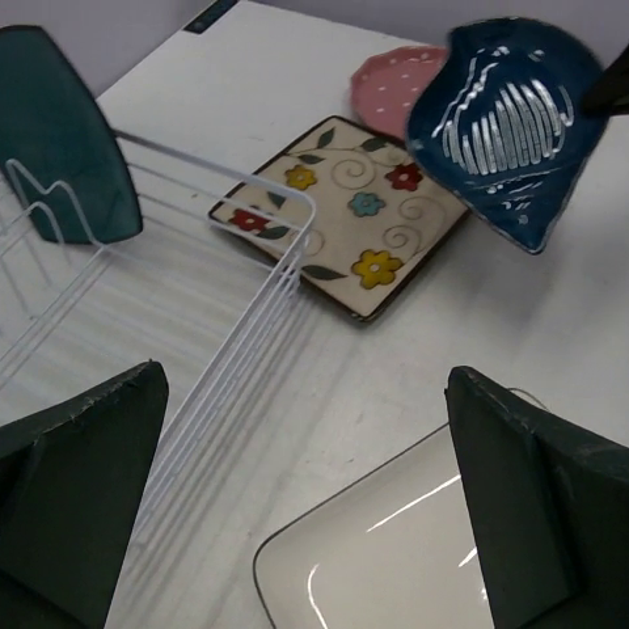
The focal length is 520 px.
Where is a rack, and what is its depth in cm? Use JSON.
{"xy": [26, 320], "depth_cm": 48.5}
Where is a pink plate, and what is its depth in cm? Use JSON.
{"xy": [391, 79], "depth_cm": 65.5}
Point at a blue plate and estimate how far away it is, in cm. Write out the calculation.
Pixel: (498, 131)
Opposite edges: (431, 82), (585, 162)
Size in the image = sqrt((585 - 431)**2 + (162 - 82)**2) = 174 px
True size ~ 14.0 cm
Distance from the camera = focal length * true size / size in the image = 520 * 14.0 / 174 = 41.8 cm
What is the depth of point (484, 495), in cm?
11.5
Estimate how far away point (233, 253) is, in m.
0.522
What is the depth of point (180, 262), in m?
0.518
